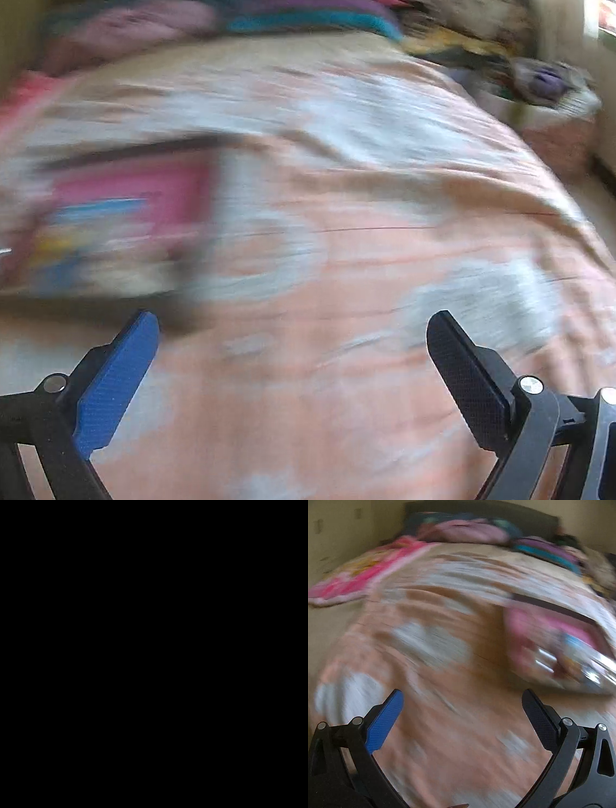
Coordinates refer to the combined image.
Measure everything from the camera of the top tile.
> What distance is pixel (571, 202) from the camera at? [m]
0.281 metres
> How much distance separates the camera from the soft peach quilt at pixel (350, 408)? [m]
0.175 metres
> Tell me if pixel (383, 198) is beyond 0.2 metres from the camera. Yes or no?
yes
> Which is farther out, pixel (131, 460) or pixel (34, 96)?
pixel (34, 96)
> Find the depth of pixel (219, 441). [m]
0.162 metres
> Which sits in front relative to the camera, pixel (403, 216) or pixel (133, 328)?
pixel (133, 328)
